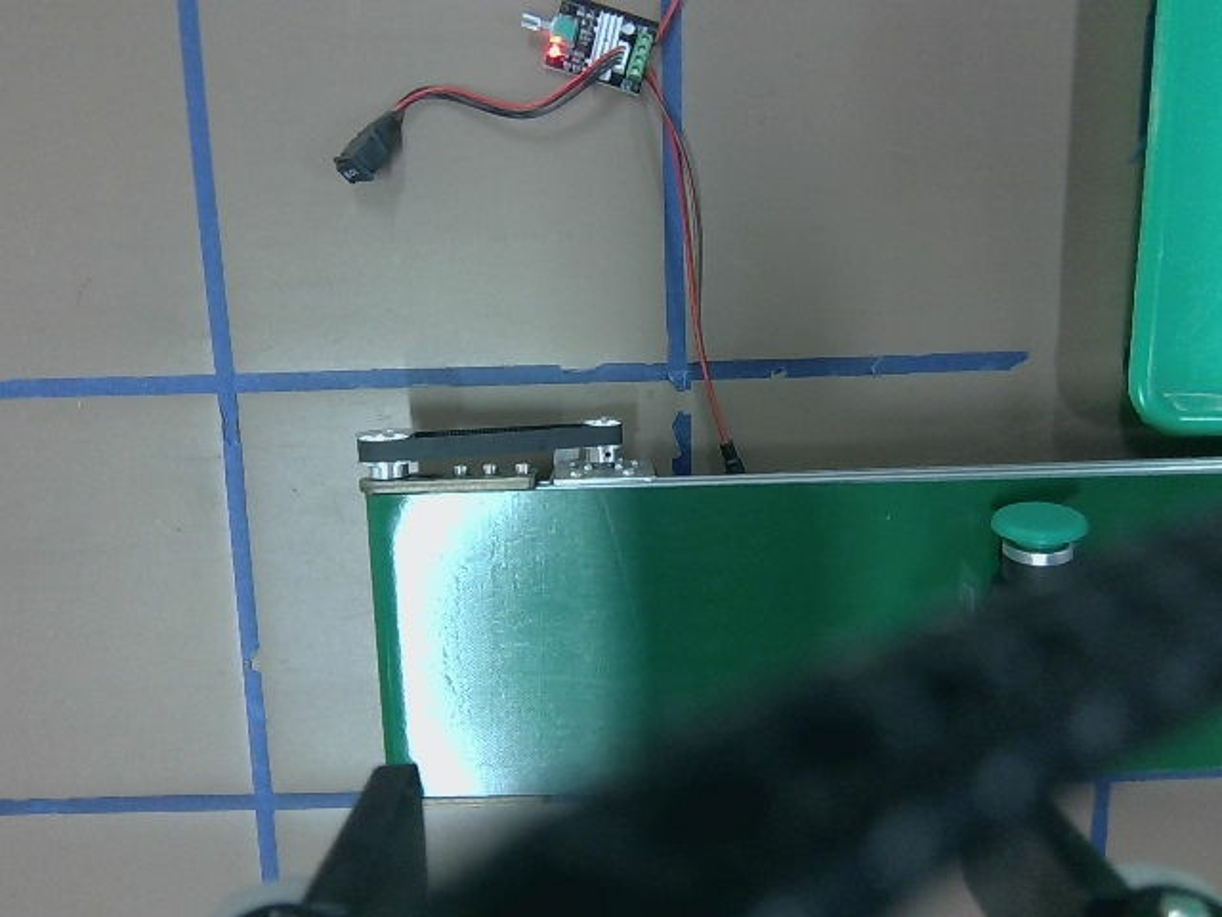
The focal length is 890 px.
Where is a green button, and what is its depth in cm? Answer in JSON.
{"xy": [1037, 526], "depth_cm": 39.4}
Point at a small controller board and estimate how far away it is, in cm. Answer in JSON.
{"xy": [587, 29], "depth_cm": 43.7}
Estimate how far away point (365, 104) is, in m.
0.45
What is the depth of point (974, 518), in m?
0.41
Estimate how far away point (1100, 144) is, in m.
0.45
